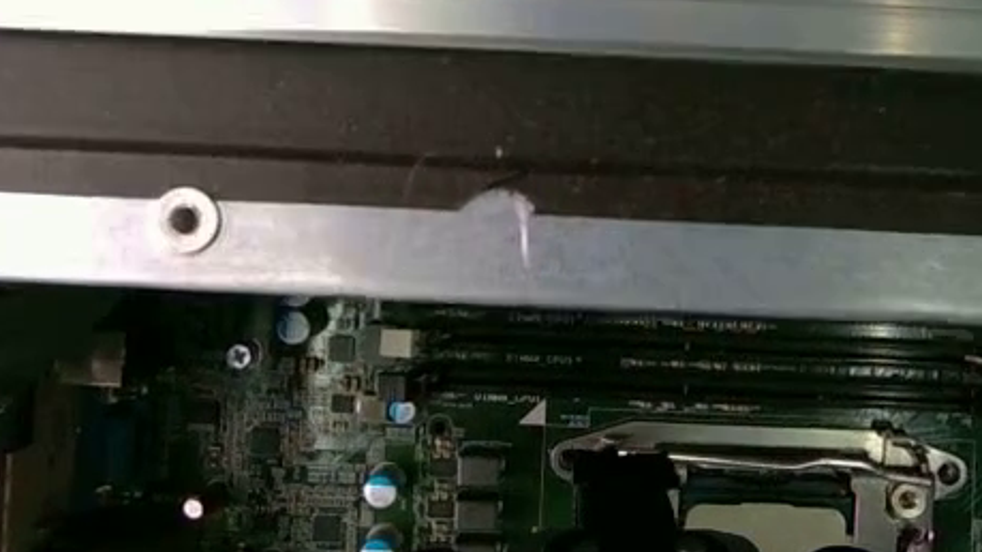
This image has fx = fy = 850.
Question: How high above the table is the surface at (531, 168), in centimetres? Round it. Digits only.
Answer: 18

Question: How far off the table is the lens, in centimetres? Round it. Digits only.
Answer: 24

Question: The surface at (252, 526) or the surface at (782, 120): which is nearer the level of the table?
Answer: surface at (252, 526)

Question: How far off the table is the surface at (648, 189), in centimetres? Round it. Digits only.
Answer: 18

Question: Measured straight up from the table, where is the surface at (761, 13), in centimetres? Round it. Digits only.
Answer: 0

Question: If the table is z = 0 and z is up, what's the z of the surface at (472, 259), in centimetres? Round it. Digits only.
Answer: 18

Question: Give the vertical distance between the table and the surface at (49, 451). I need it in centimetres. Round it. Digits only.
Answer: 6

